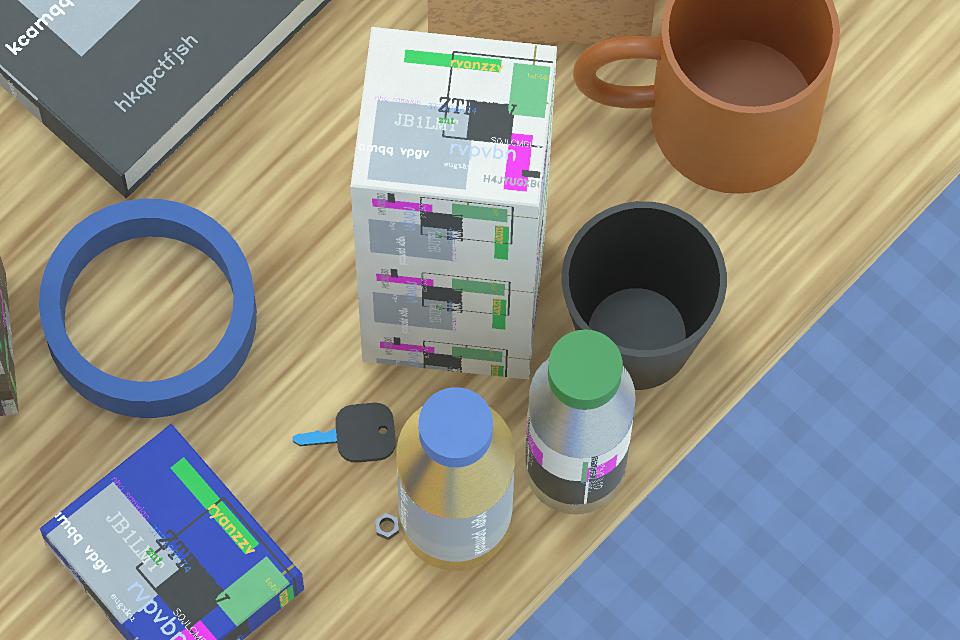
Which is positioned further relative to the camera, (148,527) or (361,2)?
(361,2)

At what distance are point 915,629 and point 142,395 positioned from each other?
33.50 inches

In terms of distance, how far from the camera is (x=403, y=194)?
153.9cm

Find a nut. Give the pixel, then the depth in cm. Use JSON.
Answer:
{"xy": [383, 519], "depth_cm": 171.4}

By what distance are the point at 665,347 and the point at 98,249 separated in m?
0.255

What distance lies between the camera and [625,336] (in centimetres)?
174.2

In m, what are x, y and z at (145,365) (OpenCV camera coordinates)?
(-0.147, 0.020, 1.740)

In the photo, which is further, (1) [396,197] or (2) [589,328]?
(2) [589,328]

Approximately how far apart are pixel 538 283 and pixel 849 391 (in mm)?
792

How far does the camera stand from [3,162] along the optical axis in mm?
1771

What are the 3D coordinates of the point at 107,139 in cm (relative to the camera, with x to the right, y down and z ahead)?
(-16.5, -8.0, 174.4)

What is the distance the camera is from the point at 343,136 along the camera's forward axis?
1776mm

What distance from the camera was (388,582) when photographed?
1709 millimetres

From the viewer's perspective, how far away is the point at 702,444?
8.117 feet

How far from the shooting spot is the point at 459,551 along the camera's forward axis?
5.516ft

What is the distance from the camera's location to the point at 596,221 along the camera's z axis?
1681 mm

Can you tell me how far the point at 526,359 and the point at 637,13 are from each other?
0.550 ft

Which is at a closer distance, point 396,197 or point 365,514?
point 396,197
